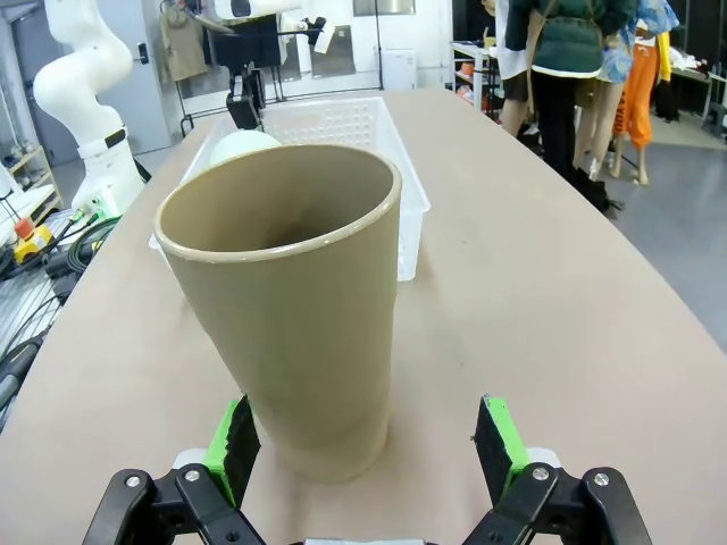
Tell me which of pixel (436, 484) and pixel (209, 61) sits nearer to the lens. pixel (436, 484)
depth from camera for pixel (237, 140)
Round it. about 0.4 meters
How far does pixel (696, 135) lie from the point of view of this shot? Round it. about 3.0 meters
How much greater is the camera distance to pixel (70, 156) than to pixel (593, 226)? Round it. about 3.1 meters
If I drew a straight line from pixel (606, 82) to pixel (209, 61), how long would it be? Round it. about 3.1 meters
